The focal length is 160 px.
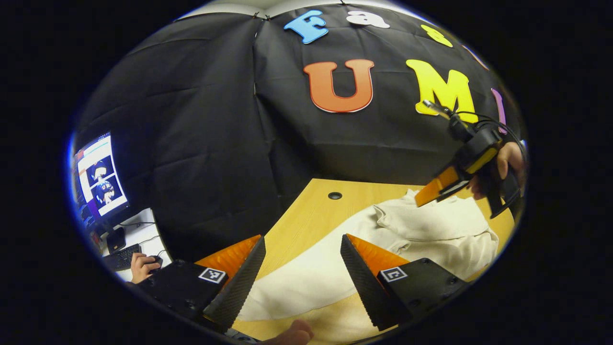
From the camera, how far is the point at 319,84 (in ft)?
1.770

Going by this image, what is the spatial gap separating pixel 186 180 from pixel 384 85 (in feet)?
2.948

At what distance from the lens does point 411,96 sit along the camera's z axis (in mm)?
397

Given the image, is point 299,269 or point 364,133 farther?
point 364,133

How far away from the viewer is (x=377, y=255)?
0.306 ft

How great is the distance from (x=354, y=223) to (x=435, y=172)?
46.0 centimetres

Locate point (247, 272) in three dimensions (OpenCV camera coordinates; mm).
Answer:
(-42, 80, 84)

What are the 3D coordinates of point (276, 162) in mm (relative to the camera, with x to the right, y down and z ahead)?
(-151, -74, 771)

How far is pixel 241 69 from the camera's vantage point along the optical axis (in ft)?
1.696

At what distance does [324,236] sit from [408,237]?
205 mm

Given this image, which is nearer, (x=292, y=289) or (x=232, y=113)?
(x=292, y=289)

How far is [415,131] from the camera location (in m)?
0.447

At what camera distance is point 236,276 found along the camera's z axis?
0.067 meters

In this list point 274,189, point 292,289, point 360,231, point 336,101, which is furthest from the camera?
point 274,189

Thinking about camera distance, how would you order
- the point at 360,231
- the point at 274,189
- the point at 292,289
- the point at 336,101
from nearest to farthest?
the point at 292,289 → the point at 360,231 → the point at 336,101 → the point at 274,189

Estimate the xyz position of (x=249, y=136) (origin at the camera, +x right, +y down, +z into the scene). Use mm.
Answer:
(-260, -202, 660)

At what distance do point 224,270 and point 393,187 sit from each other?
24.82 inches

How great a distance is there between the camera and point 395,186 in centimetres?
55.4

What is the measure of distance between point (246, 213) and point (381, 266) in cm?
76.8

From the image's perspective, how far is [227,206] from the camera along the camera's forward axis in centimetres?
65.7

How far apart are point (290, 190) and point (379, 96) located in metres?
0.673

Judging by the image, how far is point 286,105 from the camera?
2.022 ft

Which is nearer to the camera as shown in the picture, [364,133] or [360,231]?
[360,231]
